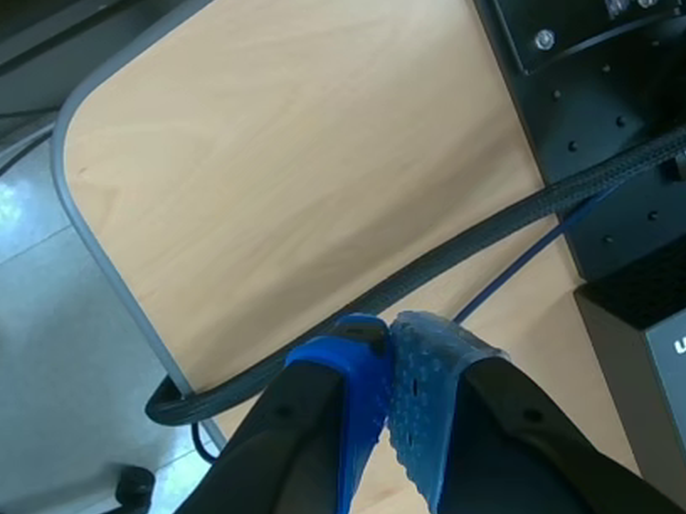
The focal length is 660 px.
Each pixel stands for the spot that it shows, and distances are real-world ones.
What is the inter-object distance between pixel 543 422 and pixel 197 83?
1.001ft

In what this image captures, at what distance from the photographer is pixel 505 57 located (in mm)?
363

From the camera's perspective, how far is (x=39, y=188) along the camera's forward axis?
3.592 ft

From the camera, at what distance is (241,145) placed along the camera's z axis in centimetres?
36.1

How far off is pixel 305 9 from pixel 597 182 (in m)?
0.174

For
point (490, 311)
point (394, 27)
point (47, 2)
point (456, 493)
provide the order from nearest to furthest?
point (456, 493), point (394, 27), point (490, 311), point (47, 2)

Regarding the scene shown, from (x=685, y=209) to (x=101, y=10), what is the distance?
462 millimetres

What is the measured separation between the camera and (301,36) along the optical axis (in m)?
0.354

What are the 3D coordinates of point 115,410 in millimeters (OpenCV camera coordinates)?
(-419, 283, 1184)

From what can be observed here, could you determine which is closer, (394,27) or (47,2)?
(394,27)

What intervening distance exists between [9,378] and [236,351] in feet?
3.084

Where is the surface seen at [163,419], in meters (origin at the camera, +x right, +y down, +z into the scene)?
(-0.108, 0.098, 0.391)

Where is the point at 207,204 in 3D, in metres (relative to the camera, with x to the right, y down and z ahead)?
(-0.074, -0.029, 0.365)

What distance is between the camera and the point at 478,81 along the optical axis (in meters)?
0.370

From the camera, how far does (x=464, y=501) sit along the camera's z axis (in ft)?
0.332

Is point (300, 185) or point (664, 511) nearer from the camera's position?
point (664, 511)

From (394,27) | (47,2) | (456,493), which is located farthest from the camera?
(47,2)

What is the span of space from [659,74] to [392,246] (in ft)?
0.569

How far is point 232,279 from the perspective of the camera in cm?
37.6

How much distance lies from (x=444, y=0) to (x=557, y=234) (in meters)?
0.143

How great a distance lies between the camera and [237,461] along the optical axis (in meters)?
0.079

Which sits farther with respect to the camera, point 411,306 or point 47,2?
point 47,2

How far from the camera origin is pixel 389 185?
0.376 metres
